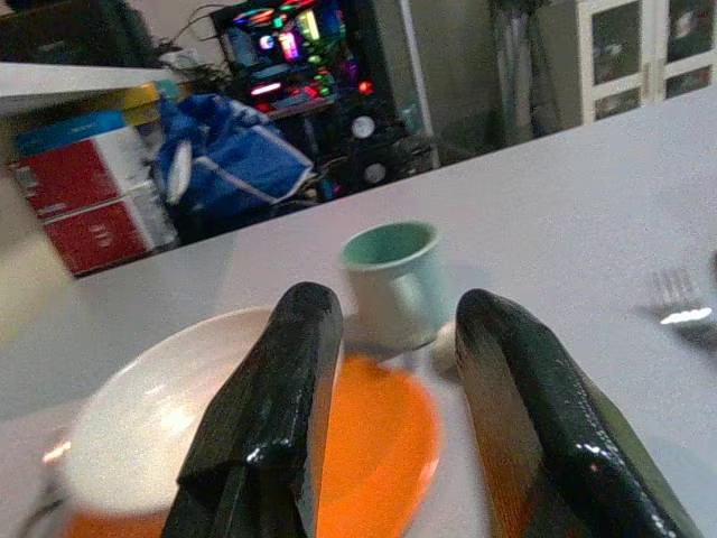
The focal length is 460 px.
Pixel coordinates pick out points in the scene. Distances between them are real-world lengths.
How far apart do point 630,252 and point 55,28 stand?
1.044 m

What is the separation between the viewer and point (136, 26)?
0.987 m

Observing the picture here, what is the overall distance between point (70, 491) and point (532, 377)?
9.33 inches

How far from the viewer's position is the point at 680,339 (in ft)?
0.929

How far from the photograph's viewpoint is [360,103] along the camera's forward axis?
0.991 m

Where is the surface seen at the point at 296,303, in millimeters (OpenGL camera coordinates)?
(-12, -6, -86)

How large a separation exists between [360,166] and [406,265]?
731 millimetres

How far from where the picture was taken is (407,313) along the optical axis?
33.0 centimetres

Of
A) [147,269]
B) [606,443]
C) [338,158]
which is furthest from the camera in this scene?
[338,158]

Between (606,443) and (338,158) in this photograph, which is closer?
(606,443)

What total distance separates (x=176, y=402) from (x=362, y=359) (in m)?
0.131

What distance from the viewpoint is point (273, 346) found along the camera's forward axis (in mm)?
72

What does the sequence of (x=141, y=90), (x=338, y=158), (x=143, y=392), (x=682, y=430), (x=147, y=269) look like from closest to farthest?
(x=682, y=430) < (x=143, y=392) < (x=147, y=269) < (x=141, y=90) < (x=338, y=158)

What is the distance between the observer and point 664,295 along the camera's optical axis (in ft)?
1.054

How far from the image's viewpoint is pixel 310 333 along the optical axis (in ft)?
0.243

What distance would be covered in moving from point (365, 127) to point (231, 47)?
45.9 centimetres

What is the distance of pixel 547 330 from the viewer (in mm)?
77

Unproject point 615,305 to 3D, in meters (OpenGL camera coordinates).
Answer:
(0.185, -0.026, -0.328)

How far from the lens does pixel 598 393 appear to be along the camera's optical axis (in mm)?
65

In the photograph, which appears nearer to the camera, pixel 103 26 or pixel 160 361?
pixel 160 361

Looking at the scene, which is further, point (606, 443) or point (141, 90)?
point (141, 90)

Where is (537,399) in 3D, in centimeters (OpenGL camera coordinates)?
(2.4, -1.8, -6.3)

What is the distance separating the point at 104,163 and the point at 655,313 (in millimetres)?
764
